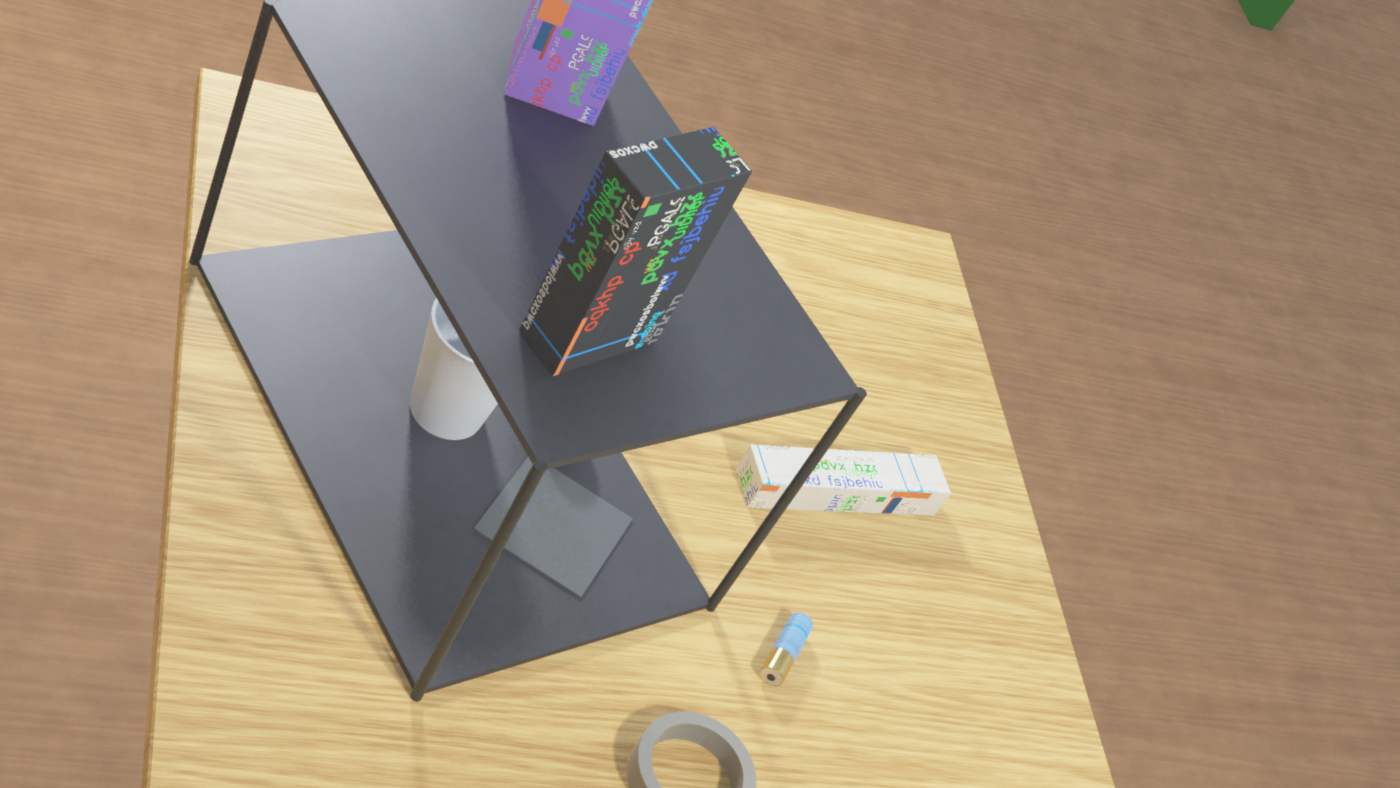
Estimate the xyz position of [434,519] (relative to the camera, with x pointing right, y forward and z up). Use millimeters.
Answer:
(-213, 1479, -101)

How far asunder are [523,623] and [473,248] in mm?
326

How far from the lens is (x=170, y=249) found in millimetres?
2630

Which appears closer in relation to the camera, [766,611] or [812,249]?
[766,611]

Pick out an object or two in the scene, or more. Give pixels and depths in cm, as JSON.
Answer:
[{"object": "battery", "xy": [786, 649], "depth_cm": 151.8}, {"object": "tile", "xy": [558, 528], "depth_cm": 152.1}]

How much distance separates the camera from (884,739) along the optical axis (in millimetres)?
1525

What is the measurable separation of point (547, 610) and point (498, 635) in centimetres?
5.1

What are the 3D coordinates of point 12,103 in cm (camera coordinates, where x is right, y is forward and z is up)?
(-100.4, 269.1, 42.4)

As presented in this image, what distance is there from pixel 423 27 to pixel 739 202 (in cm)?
55.7

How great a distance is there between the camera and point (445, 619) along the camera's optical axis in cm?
142.1

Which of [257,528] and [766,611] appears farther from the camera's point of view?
[766,611]

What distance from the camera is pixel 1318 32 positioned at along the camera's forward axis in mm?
4557

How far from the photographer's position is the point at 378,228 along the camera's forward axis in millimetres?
1678

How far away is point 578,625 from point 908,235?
2.324 feet

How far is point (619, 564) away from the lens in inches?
60.02

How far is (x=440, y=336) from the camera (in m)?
1.456

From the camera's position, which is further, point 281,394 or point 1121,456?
point 1121,456

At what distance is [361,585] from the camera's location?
4.646ft
